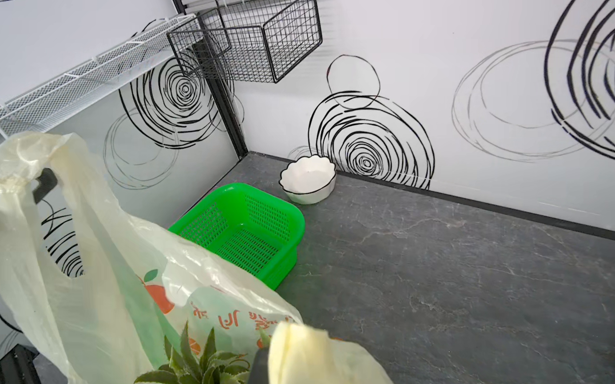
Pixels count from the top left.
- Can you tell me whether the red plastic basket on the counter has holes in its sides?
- It has holes, but it's green, not red.
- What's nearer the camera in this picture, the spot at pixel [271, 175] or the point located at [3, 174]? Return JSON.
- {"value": "point located at [3, 174]"}
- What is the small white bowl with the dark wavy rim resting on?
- The grey countertop.
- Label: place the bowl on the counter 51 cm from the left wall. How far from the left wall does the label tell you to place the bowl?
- The label says to place it 51 cm from the left wall.
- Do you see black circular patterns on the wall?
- Yes, there are several.
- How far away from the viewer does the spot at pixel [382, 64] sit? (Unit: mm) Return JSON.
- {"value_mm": 596}
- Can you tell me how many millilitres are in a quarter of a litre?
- A quarter of a litre is 250 millilitres.
